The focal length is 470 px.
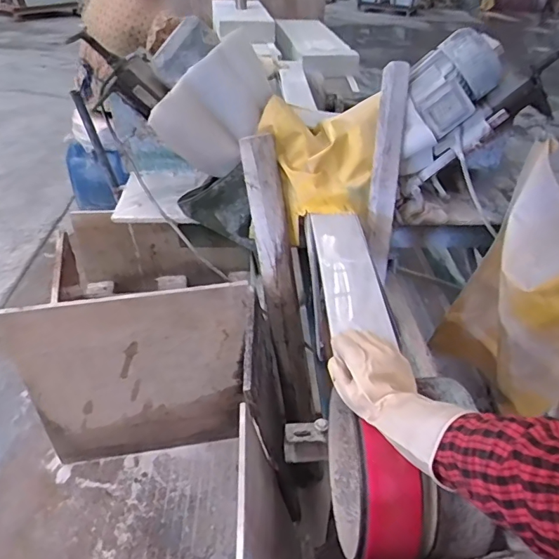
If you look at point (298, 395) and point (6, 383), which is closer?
point (298, 395)

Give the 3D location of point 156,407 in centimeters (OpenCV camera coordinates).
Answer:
(-33.8, 35.4, 128.4)

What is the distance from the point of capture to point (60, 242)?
154.3 cm

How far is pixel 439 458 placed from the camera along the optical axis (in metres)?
0.495

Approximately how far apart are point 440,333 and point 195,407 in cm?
76.0

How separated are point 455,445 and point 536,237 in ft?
2.359

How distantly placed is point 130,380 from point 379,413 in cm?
79.8

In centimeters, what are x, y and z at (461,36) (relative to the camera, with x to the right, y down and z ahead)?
(40.2, -53.6, 102.6)

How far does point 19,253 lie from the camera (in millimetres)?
2092

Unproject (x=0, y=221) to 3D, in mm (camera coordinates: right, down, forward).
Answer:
(-1363, -283, 2272)

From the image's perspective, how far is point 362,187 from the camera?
41.62 inches

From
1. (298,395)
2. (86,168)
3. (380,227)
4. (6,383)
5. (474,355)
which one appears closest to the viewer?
(380,227)

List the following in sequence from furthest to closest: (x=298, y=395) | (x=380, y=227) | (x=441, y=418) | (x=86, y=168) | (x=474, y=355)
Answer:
1. (x=86, y=168)
2. (x=474, y=355)
3. (x=298, y=395)
4. (x=380, y=227)
5. (x=441, y=418)

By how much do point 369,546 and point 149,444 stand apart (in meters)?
0.917

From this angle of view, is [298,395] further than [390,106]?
Yes

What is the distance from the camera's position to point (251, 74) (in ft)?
3.365

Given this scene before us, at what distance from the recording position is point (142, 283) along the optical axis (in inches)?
75.37

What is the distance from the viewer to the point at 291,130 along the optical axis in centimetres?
105.1

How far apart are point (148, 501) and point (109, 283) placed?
34.63 inches

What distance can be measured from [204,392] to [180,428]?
0.189 metres

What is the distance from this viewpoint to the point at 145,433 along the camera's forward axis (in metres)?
1.355

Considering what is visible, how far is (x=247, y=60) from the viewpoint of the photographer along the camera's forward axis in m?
1.022

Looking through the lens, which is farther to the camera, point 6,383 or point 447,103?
point 6,383
